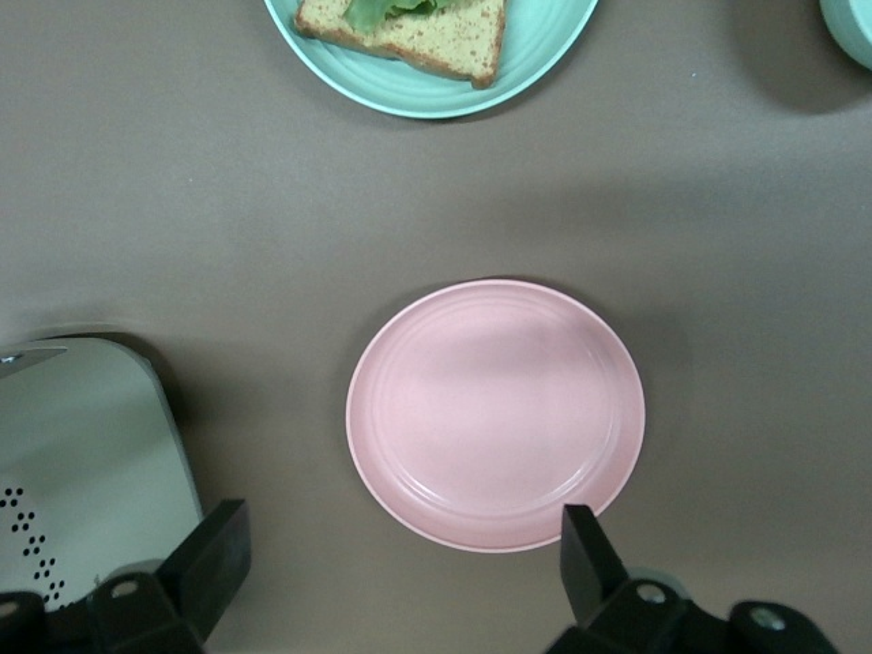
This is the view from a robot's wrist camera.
Please give the horizontal and the vertical move that line up the jaws with the bread slice. I need it in cm.
Answer: 1.9 to the right; 21.3 up
How far do the fingertips need to slide left or right to match up with the blue plate at <542, 27> (cm)?
Answer: 6.9 to the right
How far does the hand have to reach forward to get level with the bread slice (cm)? Digits only.
Answer: 14.8
What is the vertical displacement of the blue plate at <542, 27> from the gripper axis in the end effector's frame (cm)?
Answer: 22.5 up
